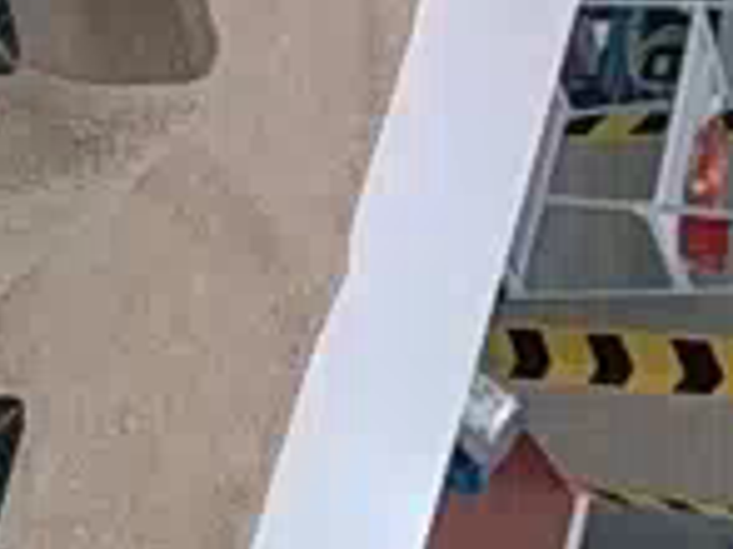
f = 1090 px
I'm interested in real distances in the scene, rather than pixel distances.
How far is it from the spot at pixel [127, 157] over to the spot at pixel [196, 311]? No need to be exact. 0.12m
How far is it from the spot at pixel [97, 416] over to the spot at pixel [147, 546]? No need to be exact. 0.05m
How far is it from the spot at pixel [715, 102] over to the spot at pixel [640, 491]? No need to be exact. 1.06m
In this picture, how far from the camera is the spot at pixel [715, 102]? No need to be exact. 2.35m
Which is further off, the spot at pixel [97, 416] or the spot at pixel [640, 491]? the spot at pixel [640, 491]
